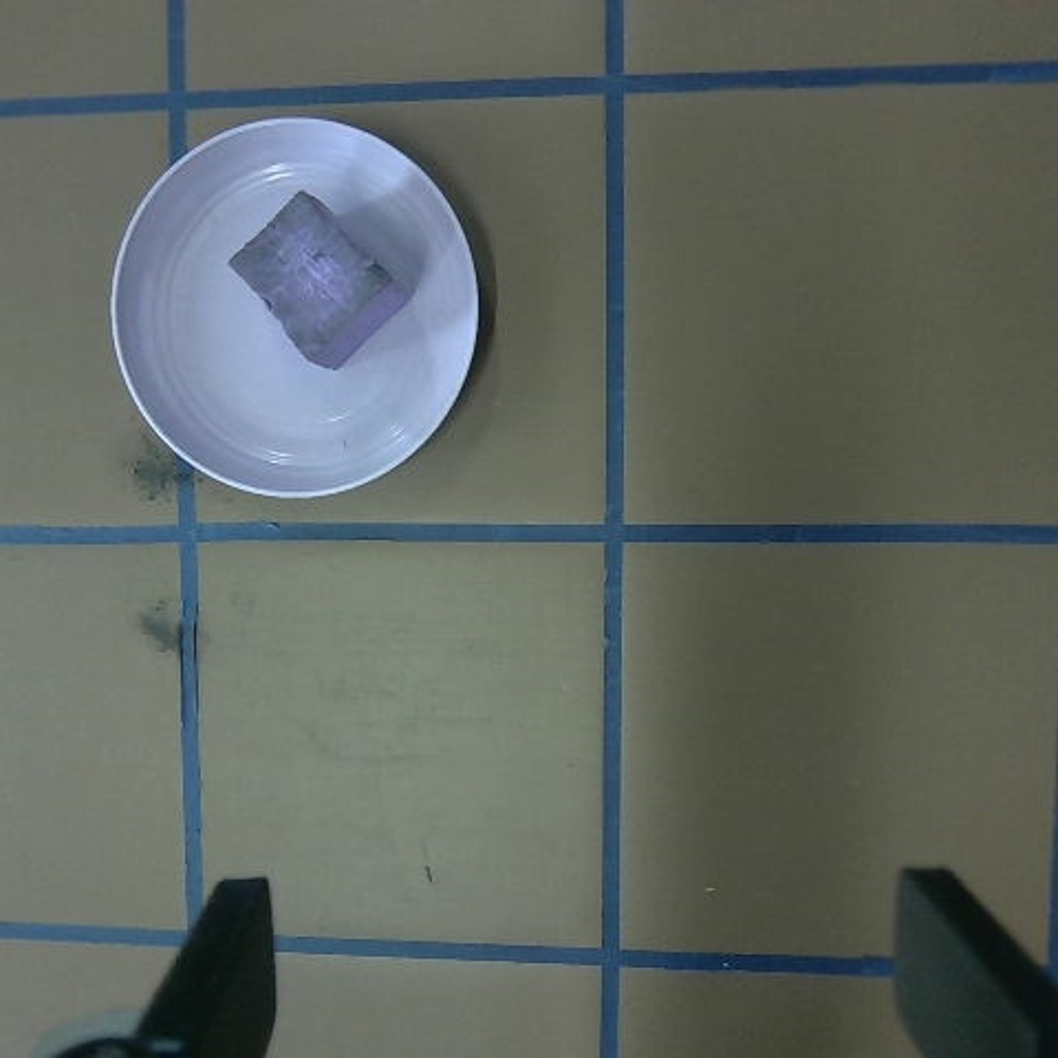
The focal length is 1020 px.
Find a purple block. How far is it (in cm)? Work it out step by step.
Location: (331, 296)
Edges: (264, 229), (369, 336)
Size in pixels = sqrt((369 - 264)^2 + (336 - 229)^2) = 150 px
Real size: about 7.2 cm
Distance = focal length * real size / size in pixels = 1020 * 7.2 / 150 = 49.0 cm
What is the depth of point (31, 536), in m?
0.585
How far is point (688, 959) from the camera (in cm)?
56.6
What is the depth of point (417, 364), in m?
0.554
